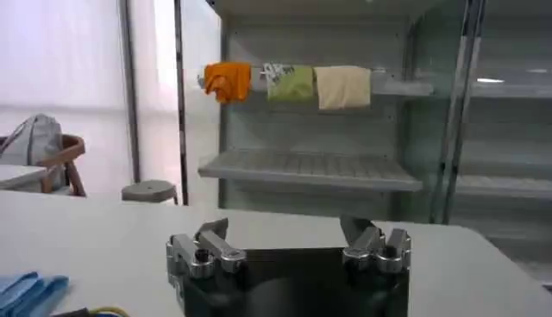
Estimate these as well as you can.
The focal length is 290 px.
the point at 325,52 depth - 1.4 m
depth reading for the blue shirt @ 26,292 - 0.3 m
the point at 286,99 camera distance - 1.1 m
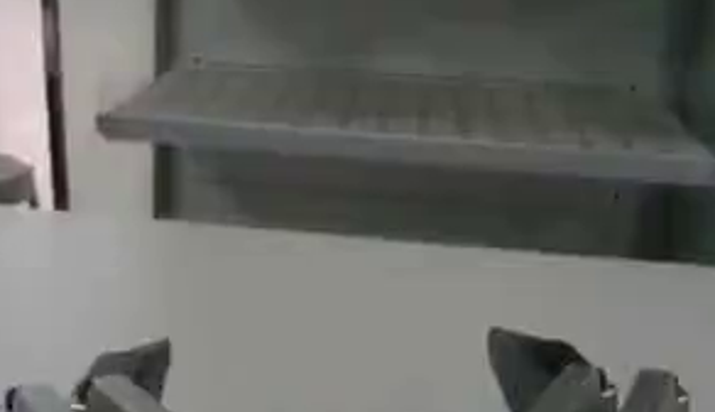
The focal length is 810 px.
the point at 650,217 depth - 1.5 m
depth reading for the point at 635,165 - 1.1 m
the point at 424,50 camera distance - 1.5 m
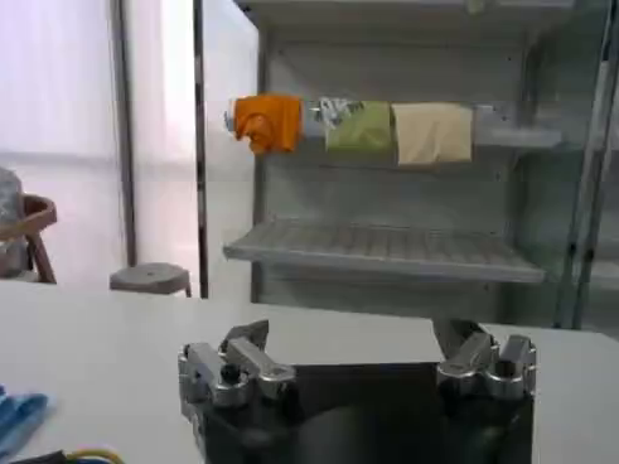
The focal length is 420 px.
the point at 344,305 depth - 1.6 m
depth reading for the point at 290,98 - 1.2 m
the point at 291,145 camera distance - 1.1 m
